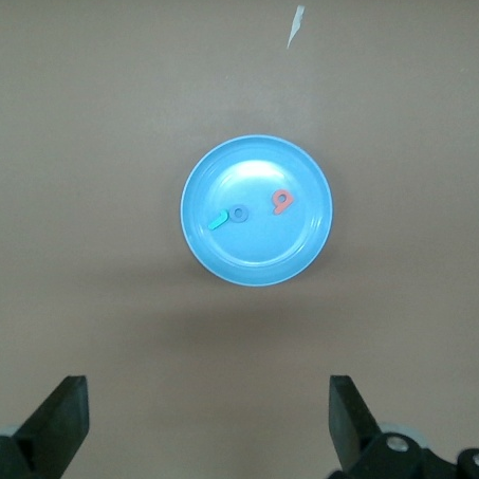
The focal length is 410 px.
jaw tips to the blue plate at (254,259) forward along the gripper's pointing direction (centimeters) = 39.2
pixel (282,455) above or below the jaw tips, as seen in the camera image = below
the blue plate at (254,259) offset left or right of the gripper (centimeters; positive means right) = 3.4
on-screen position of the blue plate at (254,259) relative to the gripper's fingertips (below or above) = above
